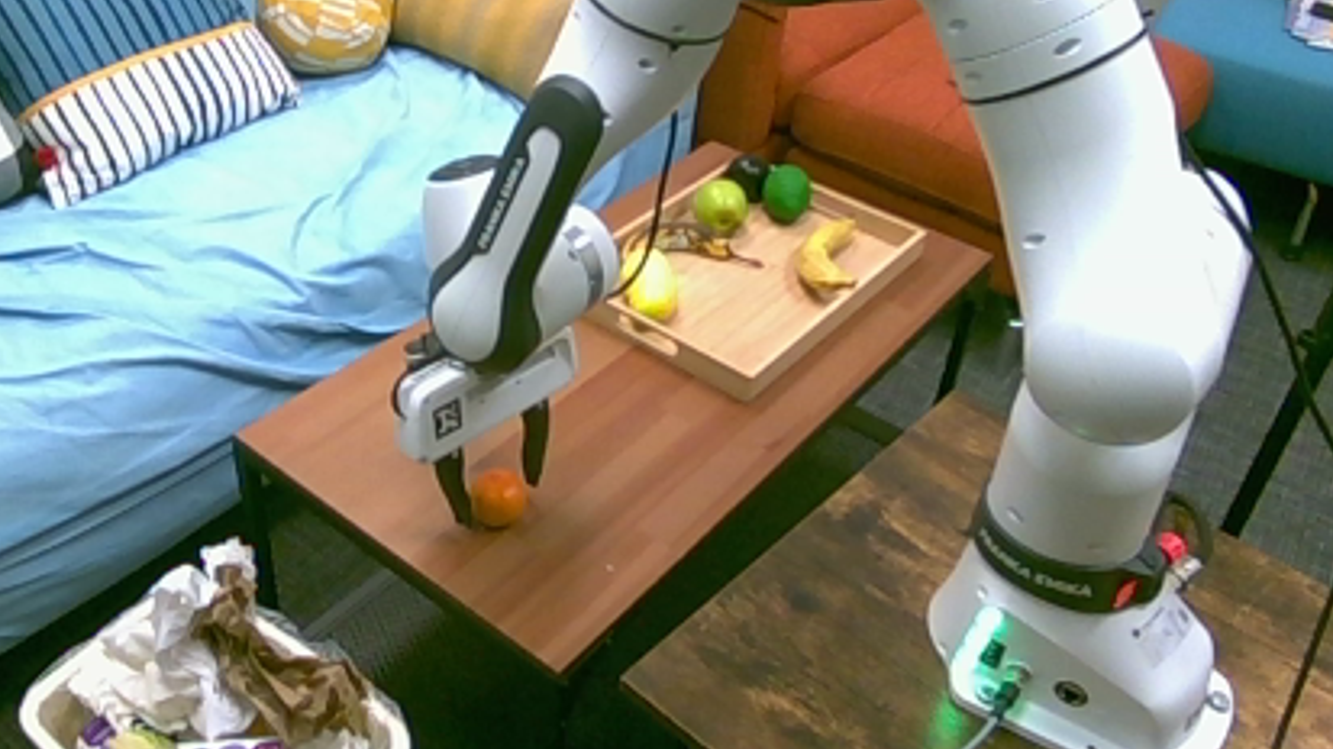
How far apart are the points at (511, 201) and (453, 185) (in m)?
0.14
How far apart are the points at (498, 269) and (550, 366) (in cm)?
27.0
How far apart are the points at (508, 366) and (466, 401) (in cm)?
16.3
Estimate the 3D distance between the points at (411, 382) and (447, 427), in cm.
5.7
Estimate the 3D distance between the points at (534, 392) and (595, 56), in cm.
40.6
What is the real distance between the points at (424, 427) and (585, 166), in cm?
32.5
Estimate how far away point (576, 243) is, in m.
1.04
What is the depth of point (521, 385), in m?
1.20
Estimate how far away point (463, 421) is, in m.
1.16
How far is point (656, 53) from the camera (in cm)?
89.5
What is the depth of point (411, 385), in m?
1.13
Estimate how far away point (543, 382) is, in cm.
122.0
